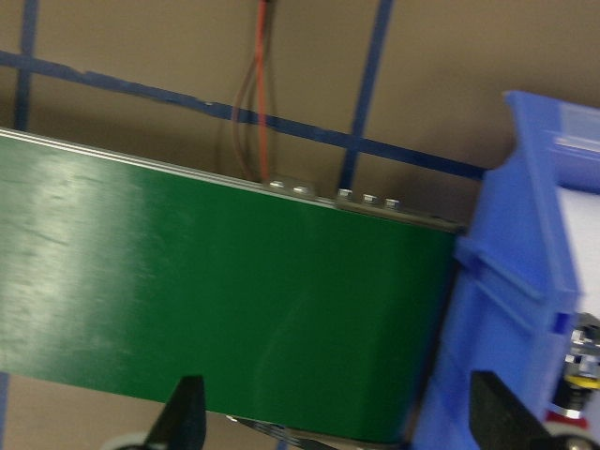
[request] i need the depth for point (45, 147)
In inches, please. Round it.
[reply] It's about 9 in away.
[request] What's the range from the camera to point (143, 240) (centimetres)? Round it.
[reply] Roughly 25 cm from the viewpoint.
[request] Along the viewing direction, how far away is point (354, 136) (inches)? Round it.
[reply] 12 in.
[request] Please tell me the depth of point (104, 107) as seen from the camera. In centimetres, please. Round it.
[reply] Roughly 30 cm.
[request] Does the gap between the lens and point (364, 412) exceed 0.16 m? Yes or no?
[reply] Yes
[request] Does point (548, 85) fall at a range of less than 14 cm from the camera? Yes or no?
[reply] No
